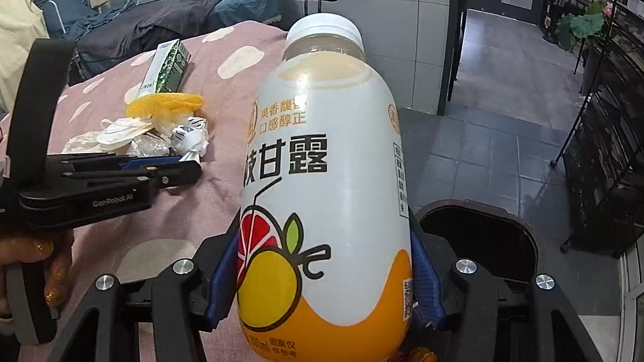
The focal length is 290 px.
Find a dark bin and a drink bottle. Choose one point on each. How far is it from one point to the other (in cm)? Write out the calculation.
Dark bin: pixel (502, 249), depth ≈ 37.8 cm
Drink bottle: pixel (325, 192), depth ≈ 7.8 cm
Offset in the image plane ≈ 32.9 cm
Depth offset = 37.8 - 7.8 = 30.0 cm
Distance = √(offset in the image plane² + depth offset²) = √(32.9² + 30.0²) = 44.5 cm
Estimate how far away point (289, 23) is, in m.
1.37
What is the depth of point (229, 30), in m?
0.50
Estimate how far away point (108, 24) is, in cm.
152.0
